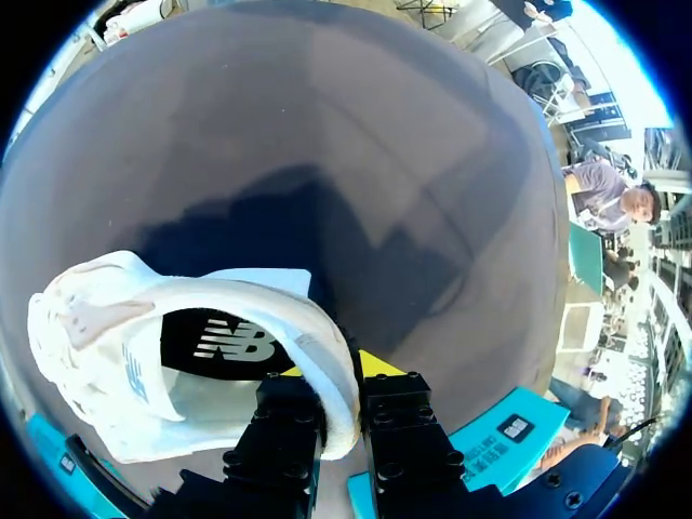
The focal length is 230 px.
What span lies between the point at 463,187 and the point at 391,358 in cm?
19.4

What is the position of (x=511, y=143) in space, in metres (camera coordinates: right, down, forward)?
(0.266, -0.193, 0.251)

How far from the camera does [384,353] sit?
0.199 m

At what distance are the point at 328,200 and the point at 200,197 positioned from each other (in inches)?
3.97

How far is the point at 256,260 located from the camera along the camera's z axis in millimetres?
161

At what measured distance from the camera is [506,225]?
24.6cm

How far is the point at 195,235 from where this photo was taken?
0.145 meters

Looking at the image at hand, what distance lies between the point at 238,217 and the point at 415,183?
156 mm

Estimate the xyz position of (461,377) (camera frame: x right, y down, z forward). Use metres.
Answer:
(0.150, 0.145, 0.239)

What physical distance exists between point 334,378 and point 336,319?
0.104m

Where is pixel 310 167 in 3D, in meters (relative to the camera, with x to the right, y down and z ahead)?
(-0.026, -0.077, 0.167)

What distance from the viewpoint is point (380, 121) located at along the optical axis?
18.2cm

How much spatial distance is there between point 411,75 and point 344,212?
197 millimetres

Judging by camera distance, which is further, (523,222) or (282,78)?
(523,222)

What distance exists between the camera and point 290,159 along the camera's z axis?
0.532 feet

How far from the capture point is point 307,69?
157 mm

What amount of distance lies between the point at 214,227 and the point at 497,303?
32.4 centimetres

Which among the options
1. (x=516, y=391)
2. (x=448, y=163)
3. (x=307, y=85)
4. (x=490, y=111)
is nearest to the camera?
(x=307, y=85)

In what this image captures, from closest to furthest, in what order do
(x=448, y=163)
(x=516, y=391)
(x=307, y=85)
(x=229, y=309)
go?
(x=229, y=309) → (x=307, y=85) → (x=448, y=163) → (x=516, y=391)

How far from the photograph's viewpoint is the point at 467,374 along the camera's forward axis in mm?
243

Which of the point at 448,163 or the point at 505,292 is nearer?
the point at 448,163

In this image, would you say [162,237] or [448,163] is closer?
[162,237]

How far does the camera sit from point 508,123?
0.250 m
